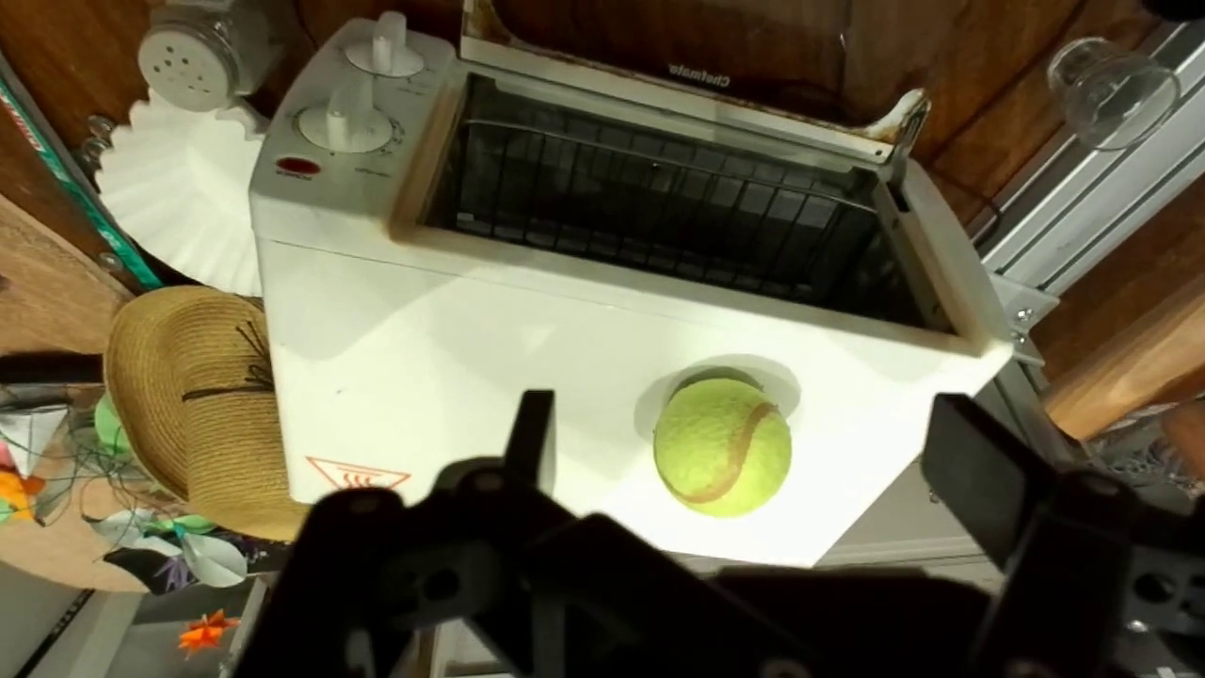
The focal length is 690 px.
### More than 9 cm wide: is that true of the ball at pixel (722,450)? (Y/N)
N

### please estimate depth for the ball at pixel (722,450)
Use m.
Relative to the camera, the ball at pixel (722,450) sits at a depth of 0.296 m.

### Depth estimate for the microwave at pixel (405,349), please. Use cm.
Along the camera's viewing axis, the microwave at pixel (405,349) is 31.9 cm out.

